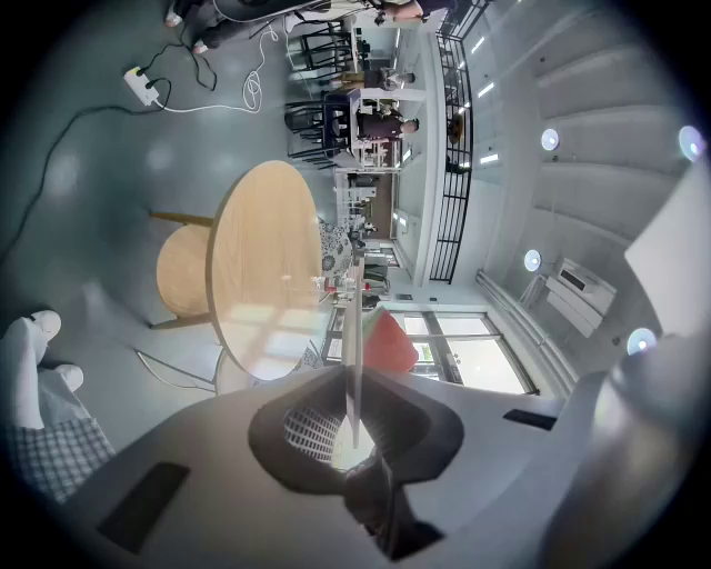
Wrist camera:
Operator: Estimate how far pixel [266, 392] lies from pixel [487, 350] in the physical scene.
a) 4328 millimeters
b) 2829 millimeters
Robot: a
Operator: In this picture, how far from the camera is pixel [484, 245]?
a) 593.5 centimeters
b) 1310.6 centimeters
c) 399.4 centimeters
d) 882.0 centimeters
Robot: c
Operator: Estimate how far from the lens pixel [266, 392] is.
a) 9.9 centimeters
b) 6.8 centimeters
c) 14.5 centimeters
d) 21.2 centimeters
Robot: b
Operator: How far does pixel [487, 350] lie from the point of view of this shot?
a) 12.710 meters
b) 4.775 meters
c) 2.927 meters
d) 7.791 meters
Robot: c
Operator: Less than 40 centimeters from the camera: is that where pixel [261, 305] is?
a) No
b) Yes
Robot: b
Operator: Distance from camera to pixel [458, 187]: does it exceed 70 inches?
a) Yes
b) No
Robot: a
